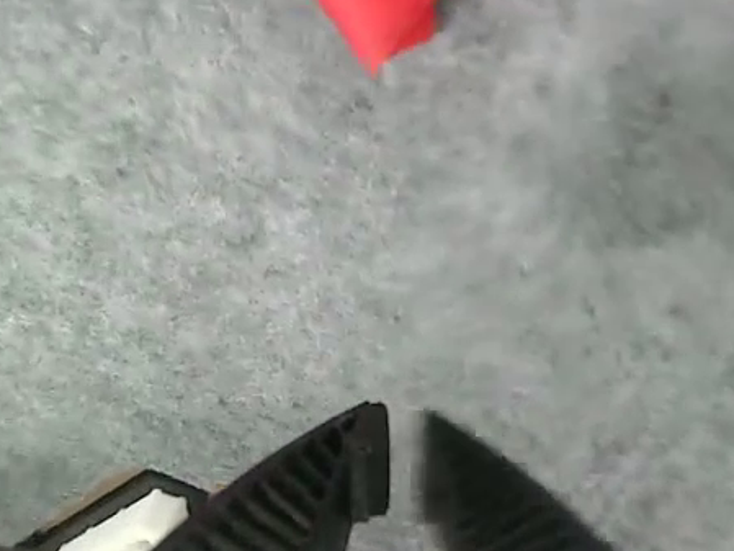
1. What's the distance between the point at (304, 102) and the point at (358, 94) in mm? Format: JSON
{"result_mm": 12}
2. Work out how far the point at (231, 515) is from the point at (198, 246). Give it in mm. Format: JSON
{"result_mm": 93}
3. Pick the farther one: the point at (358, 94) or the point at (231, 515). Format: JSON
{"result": "point at (358, 94)"}
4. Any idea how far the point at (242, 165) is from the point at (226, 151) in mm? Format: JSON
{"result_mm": 5}
